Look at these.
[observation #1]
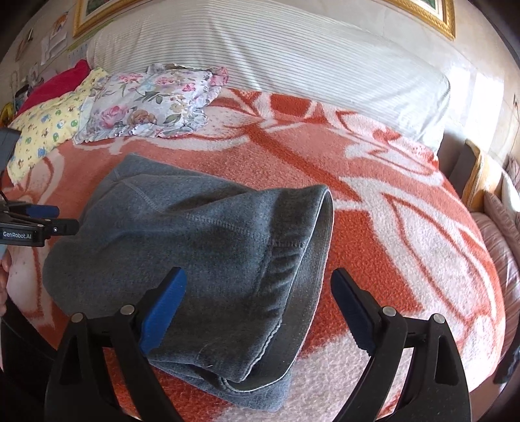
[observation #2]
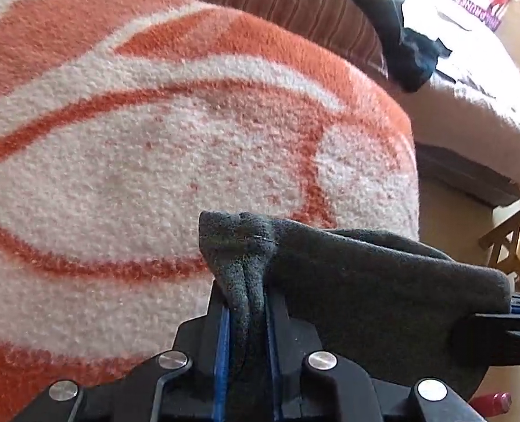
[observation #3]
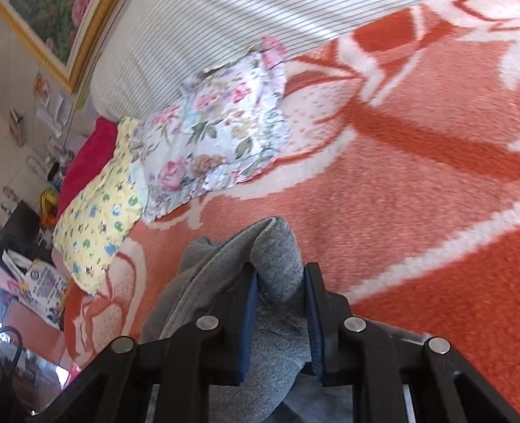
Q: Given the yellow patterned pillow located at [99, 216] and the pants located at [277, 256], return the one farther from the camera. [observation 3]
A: That would be the yellow patterned pillow.
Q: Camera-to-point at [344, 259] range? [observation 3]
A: It's about 9.7 inches away.
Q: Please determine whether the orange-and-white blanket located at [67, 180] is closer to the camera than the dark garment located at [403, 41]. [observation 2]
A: yes
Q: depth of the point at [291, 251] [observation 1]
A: I'd estimate 5.7 inches.
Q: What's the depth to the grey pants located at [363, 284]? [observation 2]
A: About 4.8 inches.
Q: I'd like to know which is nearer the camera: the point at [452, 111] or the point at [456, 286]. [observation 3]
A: The point at [456, 286] is in front.
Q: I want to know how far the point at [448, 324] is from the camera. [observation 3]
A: Depth: 5.7 inches.
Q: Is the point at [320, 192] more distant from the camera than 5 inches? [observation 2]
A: yes
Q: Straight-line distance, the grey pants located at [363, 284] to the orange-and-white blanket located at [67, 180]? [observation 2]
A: They're about 6.9 inches apart.
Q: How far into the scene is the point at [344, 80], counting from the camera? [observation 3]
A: 16.9 inches.
